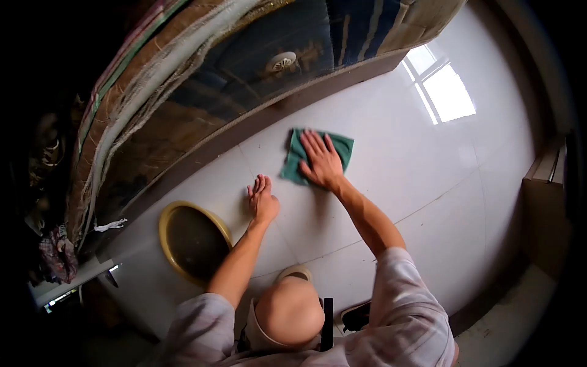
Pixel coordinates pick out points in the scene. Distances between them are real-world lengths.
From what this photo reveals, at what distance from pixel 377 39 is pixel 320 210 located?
48.0cm

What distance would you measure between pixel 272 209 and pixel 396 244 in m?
0.326

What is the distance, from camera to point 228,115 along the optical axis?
275mm

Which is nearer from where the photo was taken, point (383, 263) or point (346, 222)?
point (383, 263)

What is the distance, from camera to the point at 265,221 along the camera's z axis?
47.2 centimetres

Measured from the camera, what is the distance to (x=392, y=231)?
0.349m

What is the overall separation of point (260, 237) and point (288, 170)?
0.223 m

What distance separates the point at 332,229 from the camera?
1.884ft

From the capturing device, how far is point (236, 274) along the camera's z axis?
330mm

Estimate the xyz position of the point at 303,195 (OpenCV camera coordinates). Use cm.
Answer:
(3.3, 5.6, 56.9)

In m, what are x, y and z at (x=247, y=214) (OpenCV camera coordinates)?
(-0.155, 0.128, 0.614)

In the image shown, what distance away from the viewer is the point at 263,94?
0.259 metres

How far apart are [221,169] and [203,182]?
0.317 feet

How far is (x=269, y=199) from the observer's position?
0.510 meters

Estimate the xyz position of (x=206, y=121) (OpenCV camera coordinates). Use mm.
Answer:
(-132, -84, 254)

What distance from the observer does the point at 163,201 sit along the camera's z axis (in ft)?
2.221

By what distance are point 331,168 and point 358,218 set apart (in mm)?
163

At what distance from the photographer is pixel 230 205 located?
0.625 meters

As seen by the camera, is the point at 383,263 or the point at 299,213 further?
the point at 299,213

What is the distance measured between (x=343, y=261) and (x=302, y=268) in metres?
0.146
